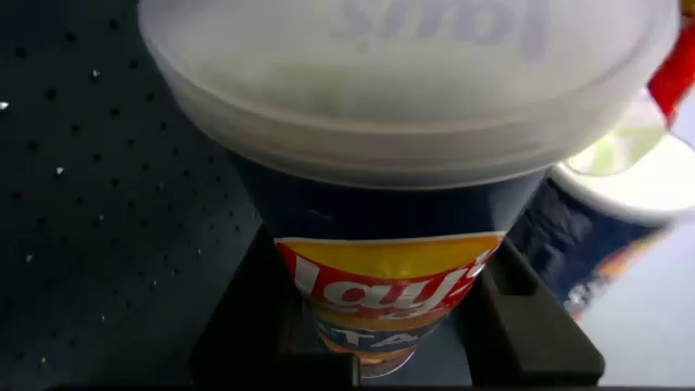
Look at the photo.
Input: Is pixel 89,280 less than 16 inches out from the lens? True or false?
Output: true
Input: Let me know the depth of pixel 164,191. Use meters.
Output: 0.300
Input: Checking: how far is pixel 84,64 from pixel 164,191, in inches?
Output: 4.4
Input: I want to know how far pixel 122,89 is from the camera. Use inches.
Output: 9.6
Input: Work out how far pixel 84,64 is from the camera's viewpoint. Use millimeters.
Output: 222
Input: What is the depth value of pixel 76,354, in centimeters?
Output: 29.7
